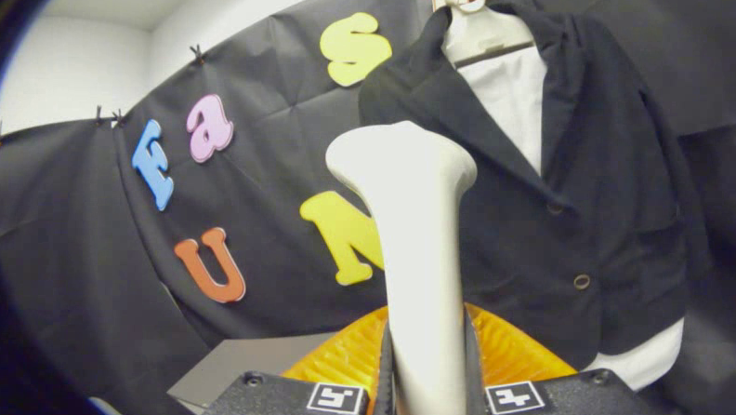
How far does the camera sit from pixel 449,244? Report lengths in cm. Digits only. 13.1
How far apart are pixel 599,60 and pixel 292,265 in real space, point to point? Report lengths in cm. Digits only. 93.3
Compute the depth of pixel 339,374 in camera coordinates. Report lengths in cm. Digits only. 8.6
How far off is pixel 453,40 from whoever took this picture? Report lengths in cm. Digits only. 34.5
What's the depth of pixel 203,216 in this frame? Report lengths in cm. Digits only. 91.2
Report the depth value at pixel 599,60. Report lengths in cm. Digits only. 26.4
